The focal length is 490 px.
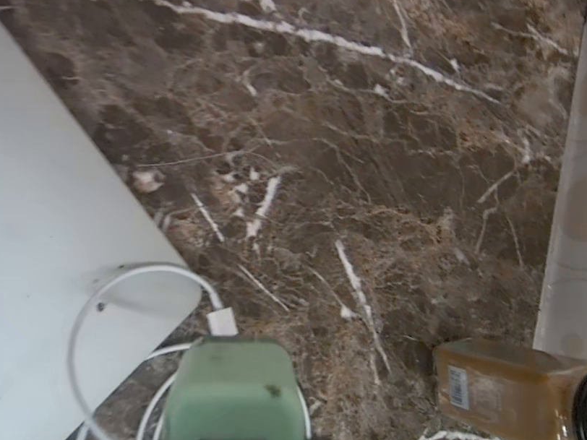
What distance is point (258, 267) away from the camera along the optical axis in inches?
11.24

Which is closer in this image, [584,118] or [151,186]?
[151,186]

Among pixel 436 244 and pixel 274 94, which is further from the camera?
pixel 436 244

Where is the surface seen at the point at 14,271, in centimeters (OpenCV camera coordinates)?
(-13.0, 2.2, 21.2)

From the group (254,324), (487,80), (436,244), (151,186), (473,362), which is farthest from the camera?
(487,80)

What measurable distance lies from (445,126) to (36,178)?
0.895 ft

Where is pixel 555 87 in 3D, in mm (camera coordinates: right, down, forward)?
(207, -101, 416)

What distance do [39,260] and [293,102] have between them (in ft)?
0.557

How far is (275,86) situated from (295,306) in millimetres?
125

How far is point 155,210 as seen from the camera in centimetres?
25.8

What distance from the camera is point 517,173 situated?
39.0cm

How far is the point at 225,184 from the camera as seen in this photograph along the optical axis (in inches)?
10.95

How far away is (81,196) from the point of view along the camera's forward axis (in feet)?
0.745

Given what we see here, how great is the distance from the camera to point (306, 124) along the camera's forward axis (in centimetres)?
30.6

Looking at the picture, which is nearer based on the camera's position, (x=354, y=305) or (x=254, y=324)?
(x=254, y=324)

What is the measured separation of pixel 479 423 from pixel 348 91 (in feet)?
0.666

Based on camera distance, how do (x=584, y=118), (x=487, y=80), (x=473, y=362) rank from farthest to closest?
(x=584, y=118) > (x=487, y=80) > (x=473, y=362)

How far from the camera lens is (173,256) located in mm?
248

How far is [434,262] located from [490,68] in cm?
14.8

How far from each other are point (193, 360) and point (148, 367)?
0.550ft

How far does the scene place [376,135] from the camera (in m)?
0.330

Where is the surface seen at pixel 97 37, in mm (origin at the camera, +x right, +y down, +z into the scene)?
(-107, -93, 247)

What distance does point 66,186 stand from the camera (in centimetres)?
22.4
